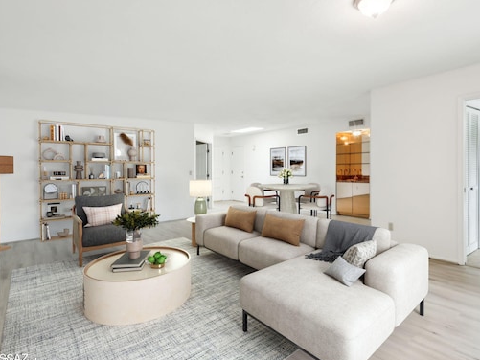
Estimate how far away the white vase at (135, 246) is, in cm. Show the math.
Edge pixels: (134, 230), (134, 259)
True size ≈ 28.7 cm
Apparent size = 259 − 230 = 29 px
Focal length ≈ 280 px
Depth = focal length × true size / apparent size = 280 × 28.7 / 29 = 277.1 cm
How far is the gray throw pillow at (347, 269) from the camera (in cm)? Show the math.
Edge pixels: (330, 264), (358, 279)
True size ≈ 24.3 cm
Apparent size = √((358 − 330)² + (279 − 264)²) = 32 px
Depth = focal length × true size / apparent size = 280 × 24.3 / 32 = 212.6 cm
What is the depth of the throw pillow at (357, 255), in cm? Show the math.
Edge pixels: (373, 240), (350, 264)
True size ≈ 26.8 cm
Apparent size = √((373 − 350)² + (264 − 240)²) = 33 px
Depth = focal length × true size / apparent size = 280 × 26.8 / 33 = 227.4 cm
